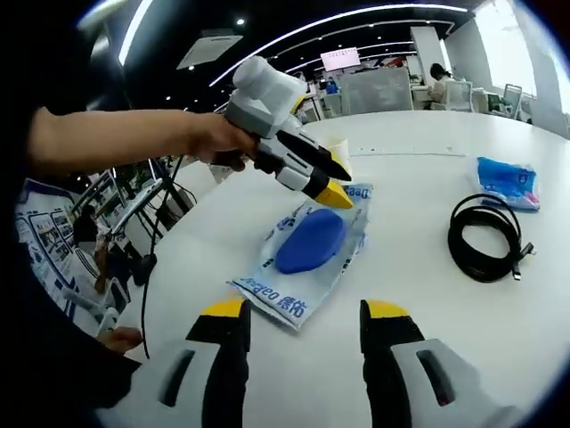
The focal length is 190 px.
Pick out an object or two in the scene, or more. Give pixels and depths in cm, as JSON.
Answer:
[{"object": "pink wall screen", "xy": [341, 59], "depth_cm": 221.1}]

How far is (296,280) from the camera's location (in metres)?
0.210

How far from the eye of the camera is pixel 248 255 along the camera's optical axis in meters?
0.281

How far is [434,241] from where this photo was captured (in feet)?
0.604

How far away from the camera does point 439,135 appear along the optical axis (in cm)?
41.3

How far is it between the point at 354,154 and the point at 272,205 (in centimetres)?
24.8

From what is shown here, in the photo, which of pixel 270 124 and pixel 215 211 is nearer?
pixel 270 124

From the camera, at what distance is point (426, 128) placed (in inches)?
18.67

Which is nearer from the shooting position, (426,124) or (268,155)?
(268,155)

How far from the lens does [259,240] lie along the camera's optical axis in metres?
0.302

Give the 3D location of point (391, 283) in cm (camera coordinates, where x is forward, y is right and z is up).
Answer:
(16.9, 9.6, -6.9)

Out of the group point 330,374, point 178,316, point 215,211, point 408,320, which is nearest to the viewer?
point 408,320

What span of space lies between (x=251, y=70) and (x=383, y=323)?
21.0cm

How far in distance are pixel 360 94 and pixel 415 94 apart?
2094 mm

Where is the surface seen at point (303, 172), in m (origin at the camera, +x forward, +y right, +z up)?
(0.192, 0.005, 0.046)

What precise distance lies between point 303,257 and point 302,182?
9.1cm

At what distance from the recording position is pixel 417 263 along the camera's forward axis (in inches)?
6.84

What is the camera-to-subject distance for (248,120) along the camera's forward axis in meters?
0.160
